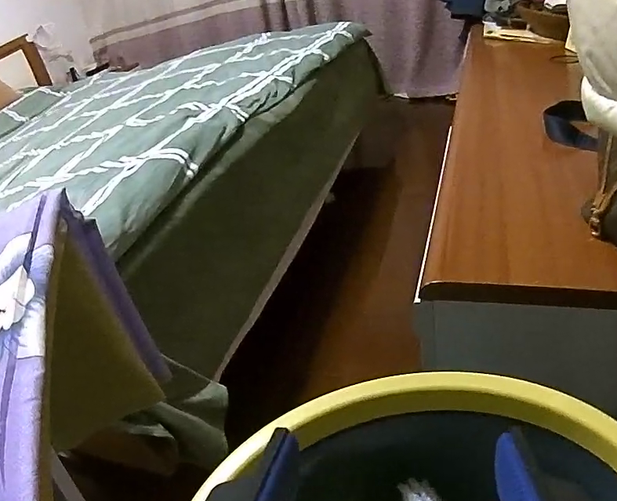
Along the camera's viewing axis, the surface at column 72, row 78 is 2875 millimetres out.
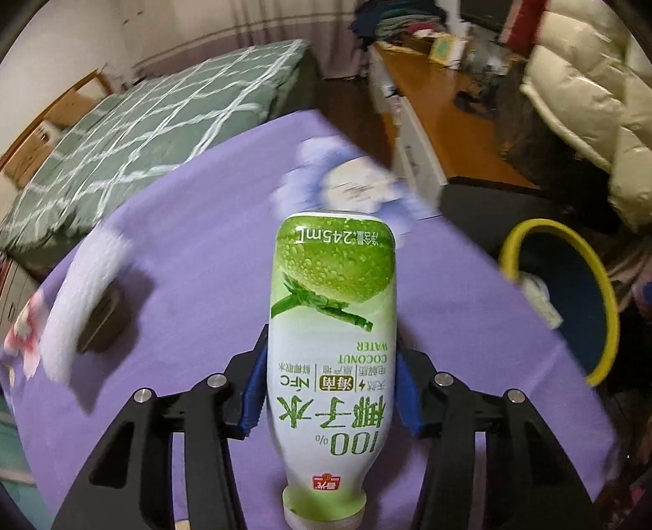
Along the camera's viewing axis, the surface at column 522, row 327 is 145 millimetres out.
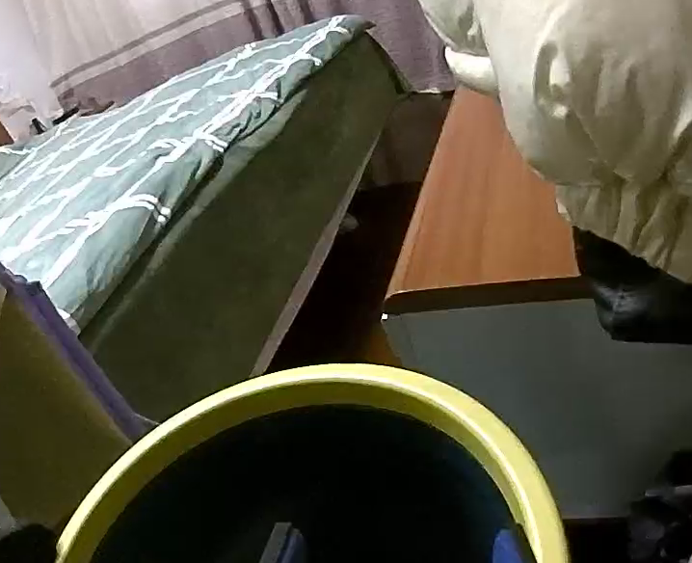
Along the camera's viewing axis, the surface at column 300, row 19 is 2717 millimetres out.
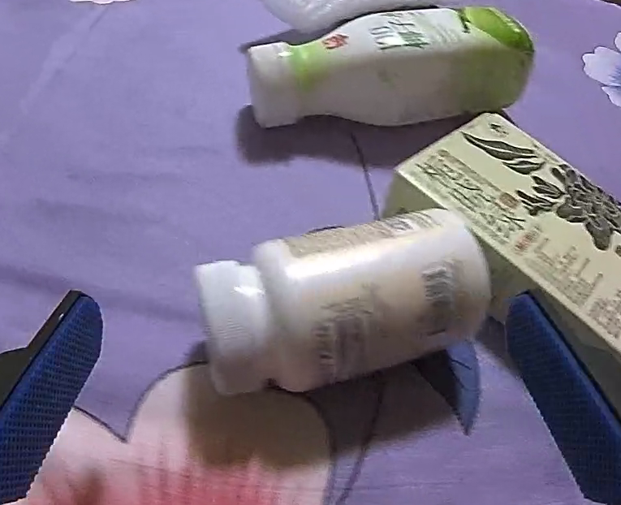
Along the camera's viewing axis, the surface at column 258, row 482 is 140 millimetres out.
